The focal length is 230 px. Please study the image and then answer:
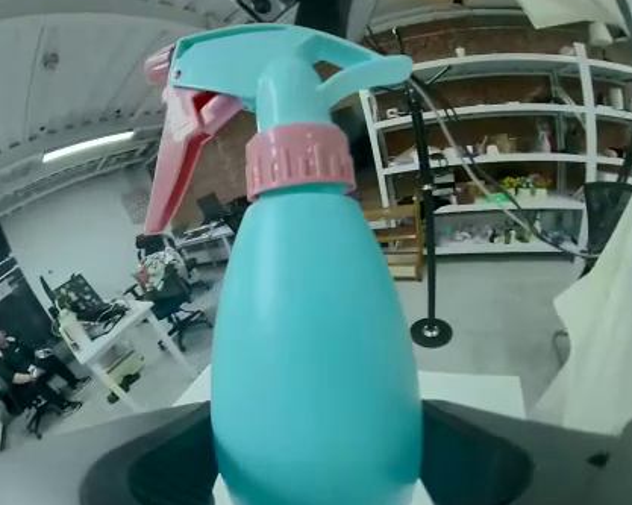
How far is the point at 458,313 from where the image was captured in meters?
1.667

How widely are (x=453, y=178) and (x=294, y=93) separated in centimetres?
285.3

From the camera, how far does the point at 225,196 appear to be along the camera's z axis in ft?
12.610

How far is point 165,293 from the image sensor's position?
2.106 meters

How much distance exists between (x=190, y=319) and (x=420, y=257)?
2.731 meters

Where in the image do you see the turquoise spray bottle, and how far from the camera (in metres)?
(316,388), 0.047 metres

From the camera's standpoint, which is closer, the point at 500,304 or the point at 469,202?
the point at 500,304

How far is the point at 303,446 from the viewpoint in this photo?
0.041m

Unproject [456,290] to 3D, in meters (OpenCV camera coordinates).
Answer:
(1.327, 0.320, 1.942)

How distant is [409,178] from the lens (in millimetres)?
2482

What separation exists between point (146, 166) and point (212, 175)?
211.6cm

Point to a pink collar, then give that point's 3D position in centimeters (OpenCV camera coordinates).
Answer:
[302, 159], at (-0.3, -2.4, 5.9)

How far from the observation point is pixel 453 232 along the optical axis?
252.8 cm

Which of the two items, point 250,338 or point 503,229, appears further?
point 503,229

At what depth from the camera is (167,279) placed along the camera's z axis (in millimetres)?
2084

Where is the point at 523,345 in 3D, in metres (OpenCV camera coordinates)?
(1.452, 0.579, 1.183)

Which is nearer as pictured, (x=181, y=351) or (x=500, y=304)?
(x=500, y=304)

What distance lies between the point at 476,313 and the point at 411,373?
2.061 m

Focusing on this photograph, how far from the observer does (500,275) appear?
1954 millimetres
